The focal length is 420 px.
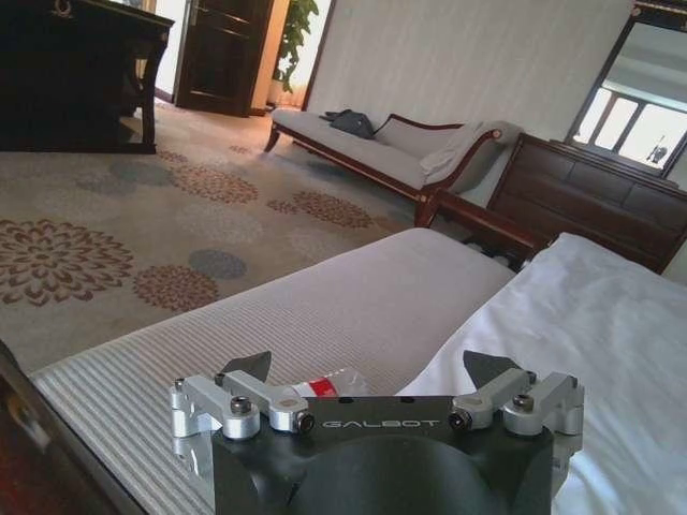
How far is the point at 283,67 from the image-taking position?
539.3 cm

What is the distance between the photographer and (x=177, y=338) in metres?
0.69

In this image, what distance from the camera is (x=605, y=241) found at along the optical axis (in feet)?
9.05

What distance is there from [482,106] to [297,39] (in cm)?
286.0

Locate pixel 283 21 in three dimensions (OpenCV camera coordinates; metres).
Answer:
(-0.702, -2.722, 4.725)

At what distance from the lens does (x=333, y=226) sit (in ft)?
8.62

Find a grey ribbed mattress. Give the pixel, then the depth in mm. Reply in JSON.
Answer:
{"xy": [322, 310], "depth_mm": 904}

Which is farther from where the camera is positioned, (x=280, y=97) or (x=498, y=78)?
(x=280, y=97)

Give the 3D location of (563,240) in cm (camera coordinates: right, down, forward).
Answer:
(74.9, -7.9, 145.6)

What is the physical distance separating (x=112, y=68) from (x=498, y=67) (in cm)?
273.1

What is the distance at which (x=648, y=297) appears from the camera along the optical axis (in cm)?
110.8

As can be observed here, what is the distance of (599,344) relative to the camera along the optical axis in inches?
29.76

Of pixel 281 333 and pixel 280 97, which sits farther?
pixel 280 97

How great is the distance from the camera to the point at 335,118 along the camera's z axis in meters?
3.79

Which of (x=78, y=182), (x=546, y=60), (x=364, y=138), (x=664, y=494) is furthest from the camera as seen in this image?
(x=364, y=138)

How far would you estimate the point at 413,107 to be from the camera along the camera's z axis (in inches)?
145.84

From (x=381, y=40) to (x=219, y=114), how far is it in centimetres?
183.1

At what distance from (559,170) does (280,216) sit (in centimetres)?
187.8
